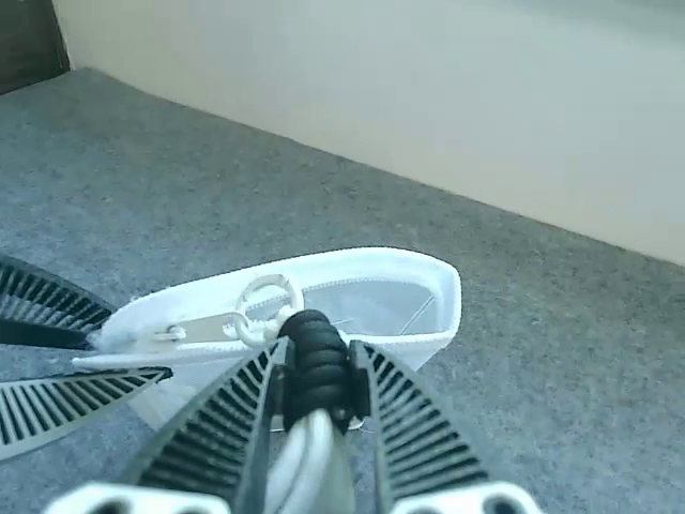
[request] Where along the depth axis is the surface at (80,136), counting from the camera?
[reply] 0.602 m
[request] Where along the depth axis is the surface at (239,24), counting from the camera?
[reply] 0.570 m
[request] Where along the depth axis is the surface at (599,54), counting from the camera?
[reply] 0.430 m
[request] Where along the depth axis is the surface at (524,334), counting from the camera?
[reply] 0.415 m
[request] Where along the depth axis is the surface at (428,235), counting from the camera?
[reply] 0.506 m
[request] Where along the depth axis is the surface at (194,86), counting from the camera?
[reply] 0.657 m
